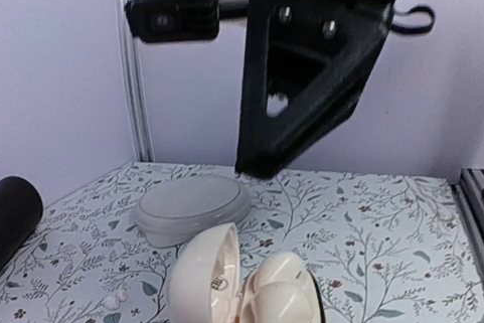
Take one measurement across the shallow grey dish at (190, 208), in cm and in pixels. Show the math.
True size ~ 17.1 cm
Edge pixels: (138, 226), (244, 186)
Apparent size = sqrt((244 - 138)**2 + (226 - 186)**2) = 113 px
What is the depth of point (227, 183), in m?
0.545
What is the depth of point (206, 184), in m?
0.544
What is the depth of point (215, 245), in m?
0.086
